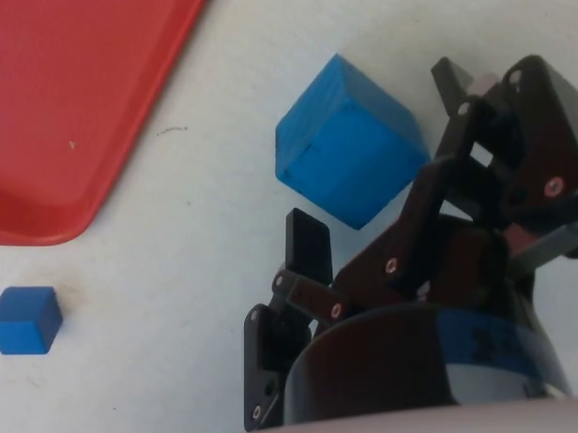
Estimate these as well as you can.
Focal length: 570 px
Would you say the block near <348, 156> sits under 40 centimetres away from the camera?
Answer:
yes
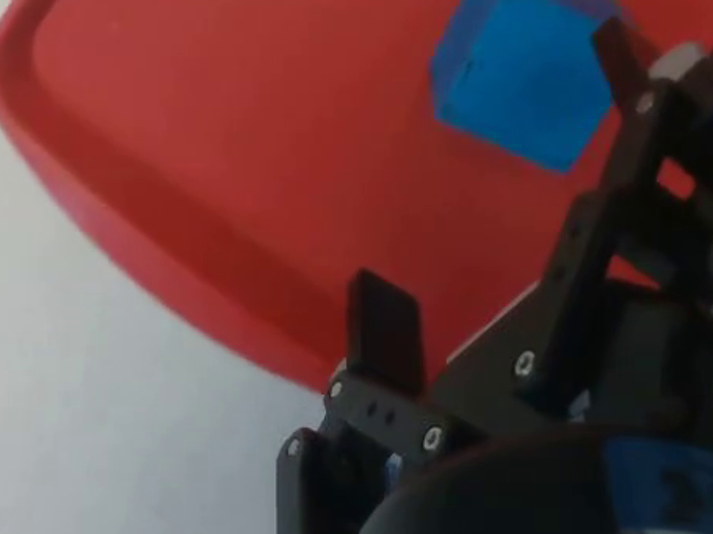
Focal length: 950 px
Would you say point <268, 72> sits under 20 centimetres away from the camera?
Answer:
no
